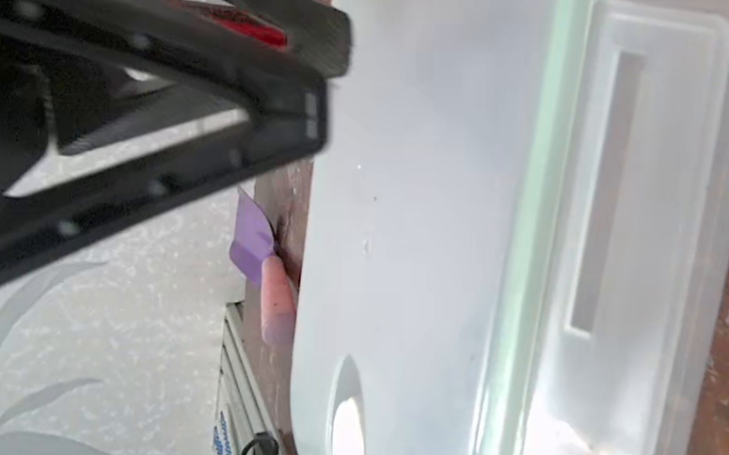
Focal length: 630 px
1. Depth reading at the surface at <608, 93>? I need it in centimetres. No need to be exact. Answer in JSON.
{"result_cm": 10}
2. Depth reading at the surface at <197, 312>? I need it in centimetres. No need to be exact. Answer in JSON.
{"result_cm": 81}
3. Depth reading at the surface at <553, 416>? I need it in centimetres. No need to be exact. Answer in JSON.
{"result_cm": 12}
